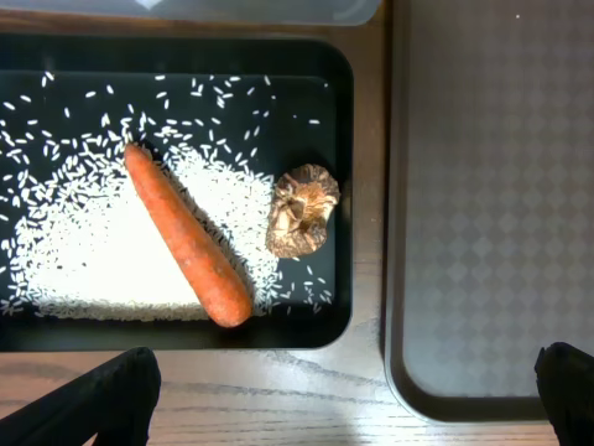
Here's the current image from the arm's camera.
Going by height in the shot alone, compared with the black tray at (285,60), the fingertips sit lower.
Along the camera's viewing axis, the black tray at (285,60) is 26.4 cm out.
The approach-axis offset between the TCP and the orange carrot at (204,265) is 14.4 cm.
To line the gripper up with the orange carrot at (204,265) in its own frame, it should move 9.1 cm left and 6.3 cm down.
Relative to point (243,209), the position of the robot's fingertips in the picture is lower.
